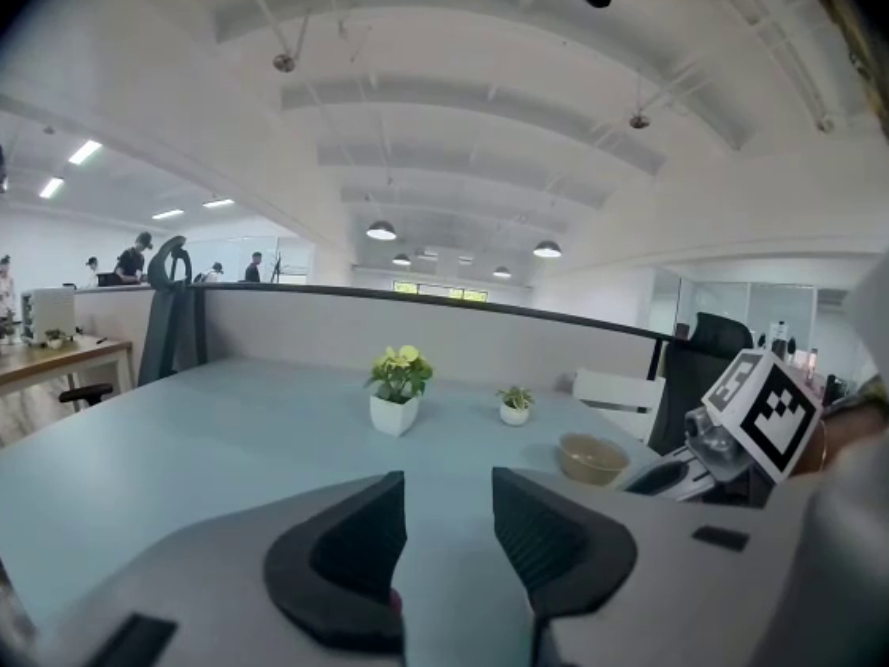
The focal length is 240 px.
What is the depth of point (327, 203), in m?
4.10
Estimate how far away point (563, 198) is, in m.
3.71
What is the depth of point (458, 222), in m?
5.05
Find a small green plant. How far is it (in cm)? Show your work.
Pixel: (403, 371)
Edge pixels: (379, 396), (421, 355)
Apparent size = √((421 − 379)² + (396 − 355)²) = 59 px
Physical size ≈ 9.8 cm
Depth = focal length × physical size ÷ apparent size = 240 × 9.8 ÷ 59 = 39.9 cm
